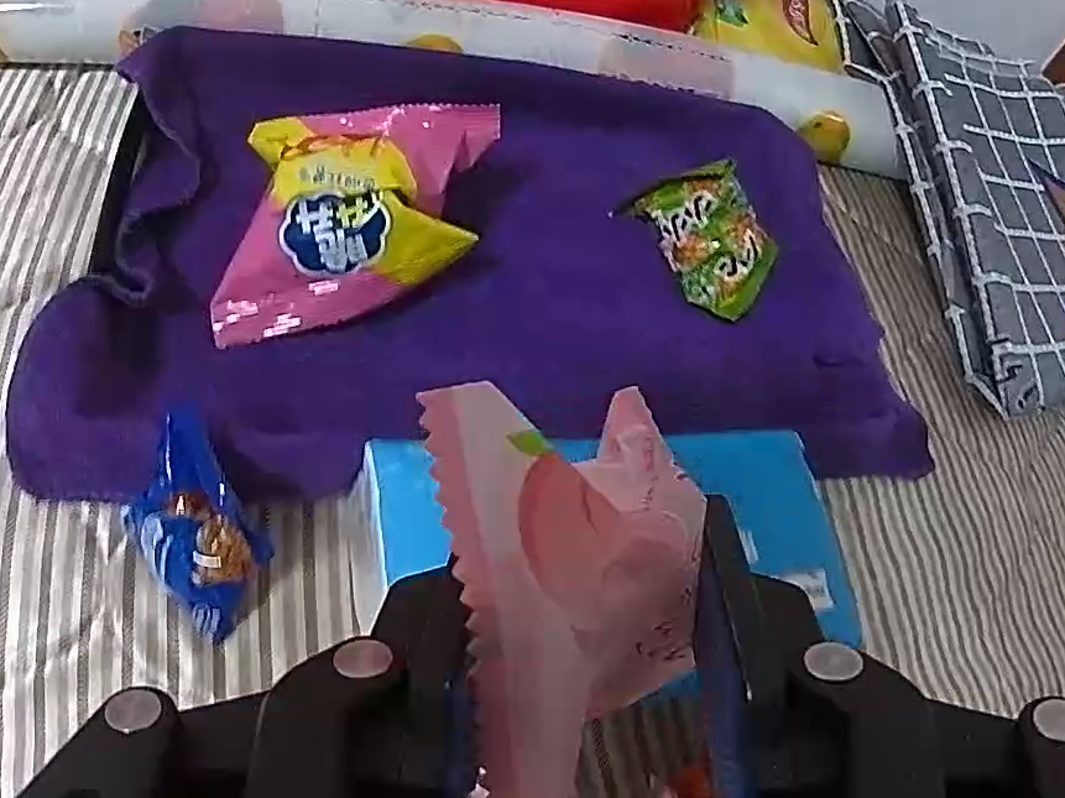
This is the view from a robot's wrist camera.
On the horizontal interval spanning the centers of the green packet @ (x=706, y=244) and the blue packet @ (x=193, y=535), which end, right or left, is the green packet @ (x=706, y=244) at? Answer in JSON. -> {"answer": "right"}
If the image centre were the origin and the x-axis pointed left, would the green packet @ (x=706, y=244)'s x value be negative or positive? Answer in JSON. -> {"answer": "negative"}
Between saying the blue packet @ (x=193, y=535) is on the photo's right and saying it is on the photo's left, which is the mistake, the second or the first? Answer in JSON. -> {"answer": "the first"}
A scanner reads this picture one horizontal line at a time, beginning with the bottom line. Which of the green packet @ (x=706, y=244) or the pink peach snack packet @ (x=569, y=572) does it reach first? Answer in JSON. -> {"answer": "the pink peach snack packet"}
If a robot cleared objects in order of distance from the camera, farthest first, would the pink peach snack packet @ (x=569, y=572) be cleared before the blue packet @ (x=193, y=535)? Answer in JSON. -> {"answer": "no"}
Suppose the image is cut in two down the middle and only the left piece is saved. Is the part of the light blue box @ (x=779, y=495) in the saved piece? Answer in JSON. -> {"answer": "no"}
